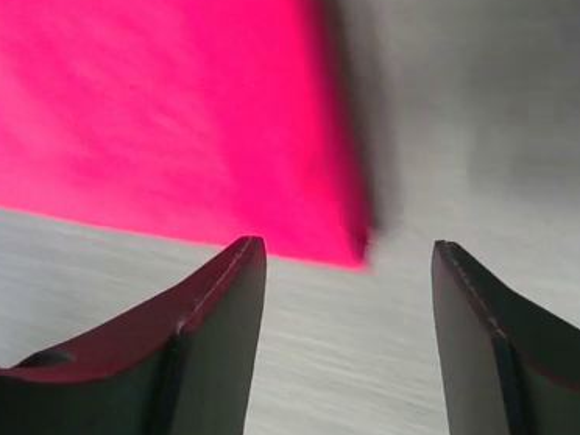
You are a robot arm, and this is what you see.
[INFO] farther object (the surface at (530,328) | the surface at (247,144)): the surface at (247,144)
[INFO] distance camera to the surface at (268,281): 23.1 centimeters
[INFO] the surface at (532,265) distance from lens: 16.2 centimeters
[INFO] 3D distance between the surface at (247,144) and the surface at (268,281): 7.5 centimeters
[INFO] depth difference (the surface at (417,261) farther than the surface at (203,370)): 9.3 centimeters
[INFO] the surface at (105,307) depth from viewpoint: 31.8 centimeters
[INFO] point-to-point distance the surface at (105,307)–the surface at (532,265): 22.3 centimeters
